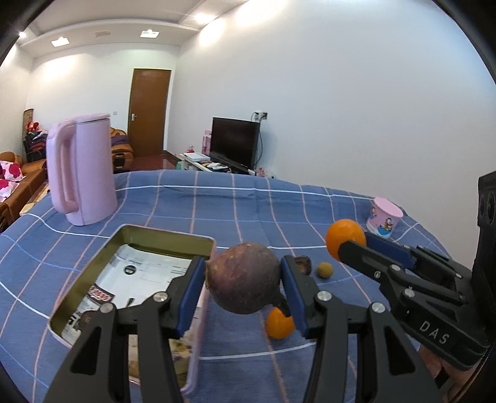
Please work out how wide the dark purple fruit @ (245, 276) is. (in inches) Looks like 1.7 in.
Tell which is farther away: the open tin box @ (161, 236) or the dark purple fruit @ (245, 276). The open tin box.
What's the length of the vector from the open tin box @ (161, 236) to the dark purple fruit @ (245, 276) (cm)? About 19.7 cm, straight-line.
